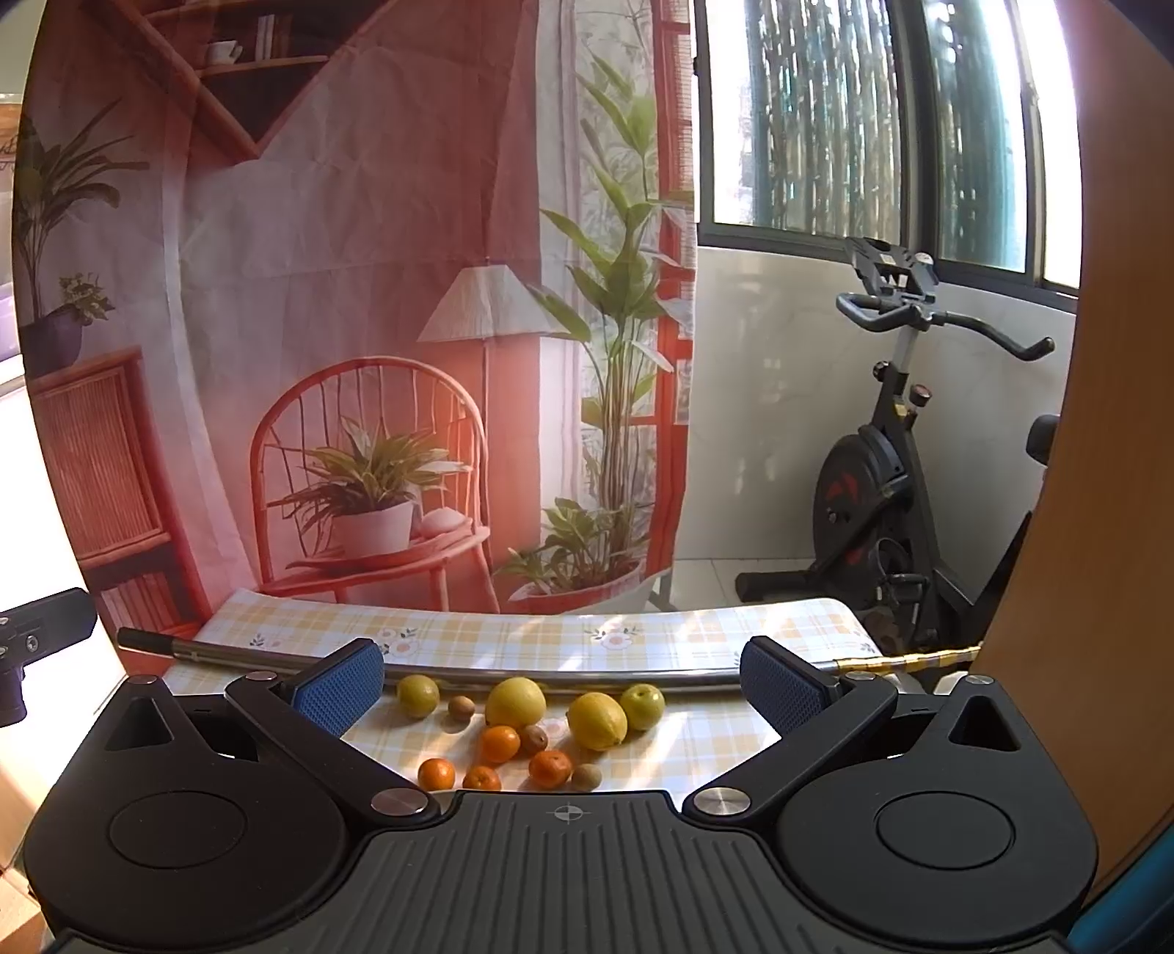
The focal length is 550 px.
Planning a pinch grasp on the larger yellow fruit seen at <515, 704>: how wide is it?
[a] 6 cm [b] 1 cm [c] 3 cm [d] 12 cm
a
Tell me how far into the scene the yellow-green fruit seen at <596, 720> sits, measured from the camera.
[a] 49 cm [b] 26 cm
a
